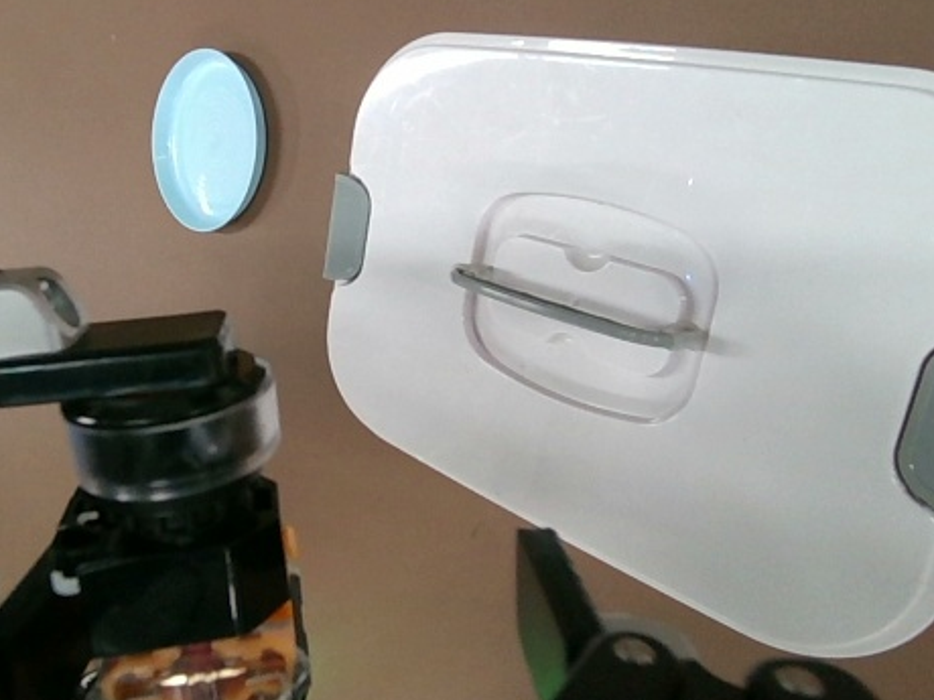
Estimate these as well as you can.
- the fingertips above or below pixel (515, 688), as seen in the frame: Above.
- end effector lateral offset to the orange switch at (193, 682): Left by 0.013 m.
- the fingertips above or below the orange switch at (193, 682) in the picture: Above.
